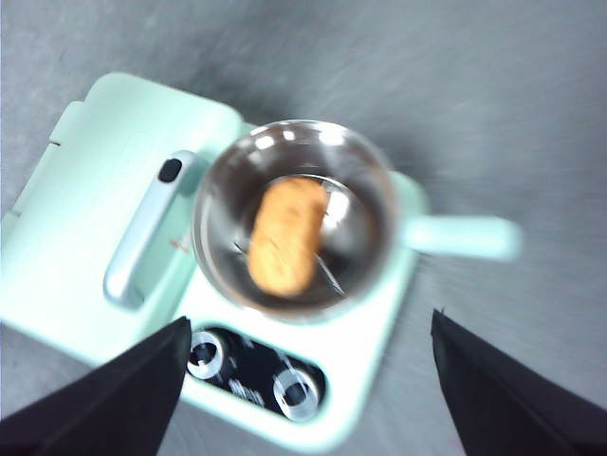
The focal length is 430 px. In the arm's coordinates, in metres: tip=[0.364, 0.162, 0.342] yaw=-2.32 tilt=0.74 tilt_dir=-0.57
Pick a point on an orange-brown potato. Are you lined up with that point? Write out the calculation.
Orange-brown potato: pixel (285, 237)
Going straight down, the gripper lands at: (358, 365)
Error right in the image ≈ -0.045 m
Error up in the image ≈ 0.084 m
Image right, in the arm's axes = (cos(yaw), sin(yaw)) = (cos(-2.32), sin(-2.32)) = (-0.681, -0.732)
Image up, in the arm's axes = (-sin(yaw), cos(yaw)) = (0.732, -0.681)
Move = error right × image right + error up × image up = -0.045 × (-0.681, -0.732) + 0.084 × (0.732, -0.681) = (0.092, -0.024) m
Target = tip + move = (0.364, 0.162) + (0.092, -0.024) = (0.456, 0.138) m
Length of the move = √(0.092² + (-0.024)²) = 0.095 m
Lined up (within 0.02 m)? 0.095 ≥ 0.02, so no
